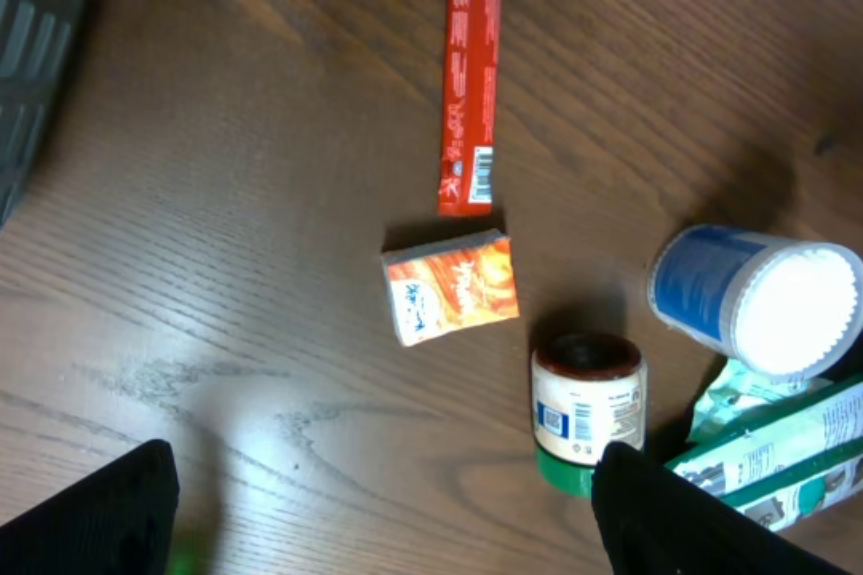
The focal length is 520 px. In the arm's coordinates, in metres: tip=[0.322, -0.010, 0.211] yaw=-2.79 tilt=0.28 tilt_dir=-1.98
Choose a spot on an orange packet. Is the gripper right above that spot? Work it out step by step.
Orange packet: pixel (449, 278)
Where the gripper would land: (306, 251)
Gap right in the picture ≈ 0.078 m
Gap up in the picture ≈ -0.011 m
Picture right, in the arm's axes = (cos(yaw), sin(yaw)) = (cos(-2.79), sin(-2.79)) = (-0.939, -0.344)
Picture up, in the arm's axes = (-sin(yaw), cos(yaw)) = (0.344, -0.939)
Move = gap right × picture right + gap up × picture up = 0.078 × (-0.939, -0.344) + (-0.011) × (0.344, -0.939) = (-0.077, -0.017) m
Goal = tip + move = (0.322, -0.010) + (-0.077, -0.017) = (0.245, -0.027) m
Length of the move = √((-0.077)² + (-0.017)²) = 0.079 m
Lined up (within 0.02 m)? 0.079 ≥ 0.02, so no
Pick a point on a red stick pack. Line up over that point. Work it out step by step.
Red stick pack: pixel (467, 162)
Where the gripper would land: (306, 251)
Gap right in the picture ≈ 0.093 m
Gap up in the picture ≈ 0.052 m
Picture right, in the arm's axes = (cos(yaw), sin(yaw)) = (cos(-2.79), sin(-2.79)) = (-0.939, -0.344)
Picture up, in the arm's axes = (-sin(yaw), cos(yaw)) = (0.344, -0.939)
Move = gap right × picture right + gap up × picture up = 0.093 × (-0.939, -0.344) + 0.052 × (0.344, -0.939) = (-0.069, -0.081) m
Goal = tip + move = (0.322, -0.010) + (-0.069, -0.081) = (0.253, -0.091) m
Length of the move = √((-0.069)² + (-0.081)²) = 0.106 m
Lined up before moving (within 0.02 m)? 0.106 ≥ 0.02, so no
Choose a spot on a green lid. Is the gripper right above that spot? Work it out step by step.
Green lid: pixel (566, 476)
Where the gripper would land: (306, 251)
Gap right in the picture ≈ 0.153 m
Gap up in the picture ≈ -0.137 m
Picture right, in the arm's axes = (cos(yaw), sin(yaw)) = (cos(-2.79), sin(-2.79)) = (-0.939, -0.344)
Picture up, in the arm's axes = (-sin(yaw), cos(yaw)) = (0.344, -0.939)
Move = gap right × picture right + gap up × picture up = 0.153 × (-0.939, -0.344) + (-0.137) × (0.344, -0.939) = (-0.191, 0.076) m
Goal = tip + move = (0.322, -0.010) + (-0.191, 0.076) = (0.131, 0.066) m
Length of the move = √((-0.191)² + 0.076²) = 0.206 m
Lined up (within 0.02 m)? 0.206 ≥ 0.02, so no
